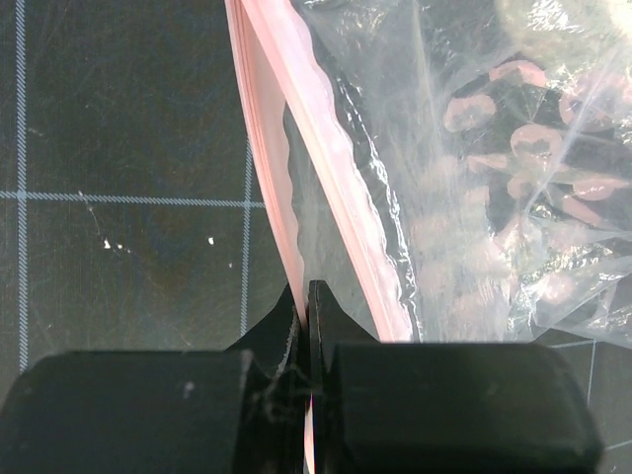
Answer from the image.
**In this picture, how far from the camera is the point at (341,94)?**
21.7 cm

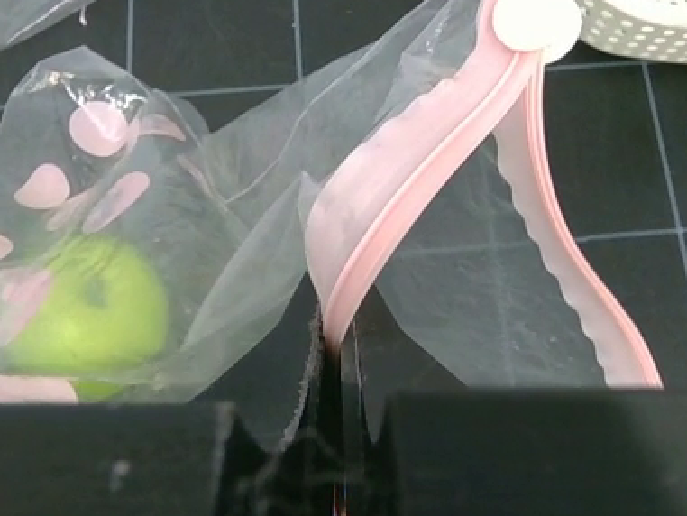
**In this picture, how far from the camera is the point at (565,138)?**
41.4 cm

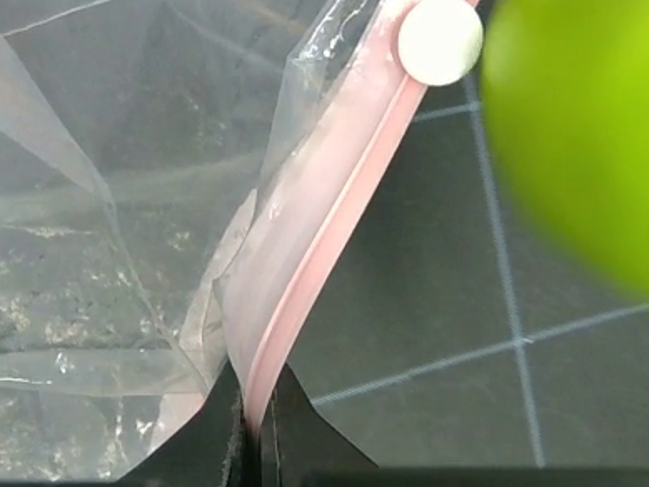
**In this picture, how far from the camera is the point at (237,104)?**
25.9 cm

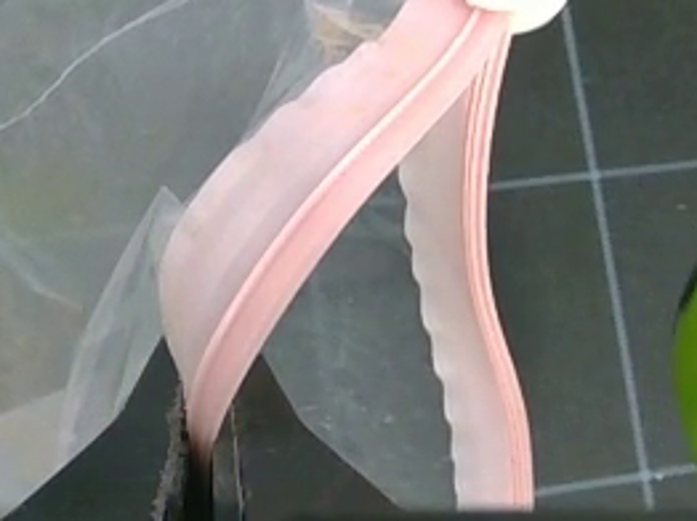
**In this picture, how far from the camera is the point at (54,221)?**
34.9 cm

